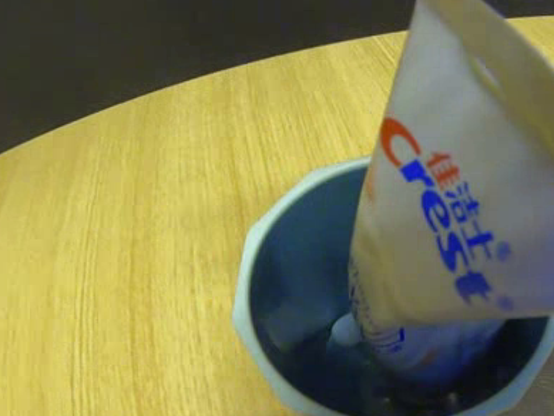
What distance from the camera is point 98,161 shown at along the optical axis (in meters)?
0.418

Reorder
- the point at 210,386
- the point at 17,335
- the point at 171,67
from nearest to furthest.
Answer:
the point at 210,386
the point at 17,335
the point at 171,67

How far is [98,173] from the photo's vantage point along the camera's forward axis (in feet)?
1.337

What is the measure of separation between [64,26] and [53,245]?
0.713 feet

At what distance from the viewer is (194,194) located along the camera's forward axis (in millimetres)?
360

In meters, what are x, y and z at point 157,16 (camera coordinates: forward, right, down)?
(0.367, -0.116, -0.192)

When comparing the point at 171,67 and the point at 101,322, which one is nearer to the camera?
the point at 101,322

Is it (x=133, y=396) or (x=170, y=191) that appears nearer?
(x=133, y=396)

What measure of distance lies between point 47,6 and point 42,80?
9.2 centimetres

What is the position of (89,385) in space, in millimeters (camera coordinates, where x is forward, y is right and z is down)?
(283, -141, 134)

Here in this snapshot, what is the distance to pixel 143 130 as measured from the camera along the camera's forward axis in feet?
1.392

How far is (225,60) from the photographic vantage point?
1.412 ft

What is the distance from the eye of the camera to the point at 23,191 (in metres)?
0.430

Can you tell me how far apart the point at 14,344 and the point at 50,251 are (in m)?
0.096

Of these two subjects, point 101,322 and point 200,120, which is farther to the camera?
point 200,120

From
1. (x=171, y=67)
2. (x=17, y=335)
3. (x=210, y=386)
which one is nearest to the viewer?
(x=210, y=386)

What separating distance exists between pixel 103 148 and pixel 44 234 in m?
0.107

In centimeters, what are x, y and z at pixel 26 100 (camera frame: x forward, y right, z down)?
(40.7, -26.4, -12.8)

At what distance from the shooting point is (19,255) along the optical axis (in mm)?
383

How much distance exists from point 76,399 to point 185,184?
20.6 cm

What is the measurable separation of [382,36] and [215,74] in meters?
0.171

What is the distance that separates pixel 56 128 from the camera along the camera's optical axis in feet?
1.491

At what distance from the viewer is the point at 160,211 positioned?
359mm
